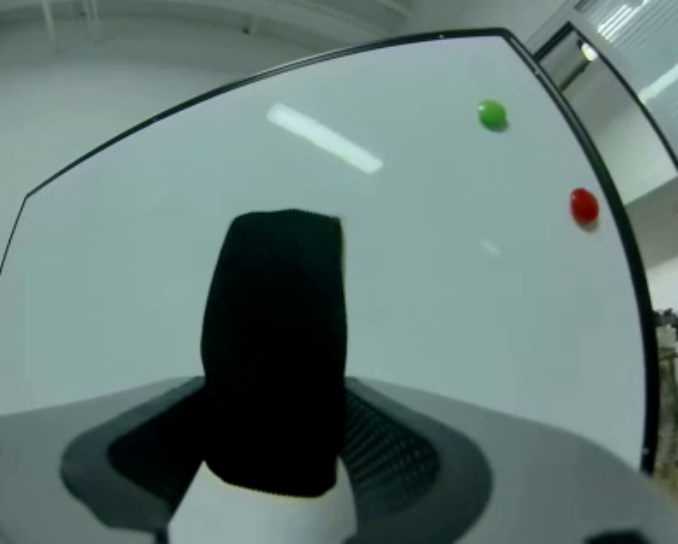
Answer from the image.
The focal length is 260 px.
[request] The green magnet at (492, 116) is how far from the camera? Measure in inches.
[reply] Depth: 8.7 inches.
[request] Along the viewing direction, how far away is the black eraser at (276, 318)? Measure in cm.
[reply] Roughly 9.0 centimetres from the viewpoint.
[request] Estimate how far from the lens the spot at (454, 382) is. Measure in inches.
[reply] Somewhere near 6.8 inches.
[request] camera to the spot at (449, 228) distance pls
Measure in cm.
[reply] 20.2 centimetres.
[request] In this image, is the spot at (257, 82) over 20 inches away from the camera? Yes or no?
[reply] No
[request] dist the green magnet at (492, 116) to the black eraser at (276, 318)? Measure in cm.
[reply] Looks like 27.2 centimetres.
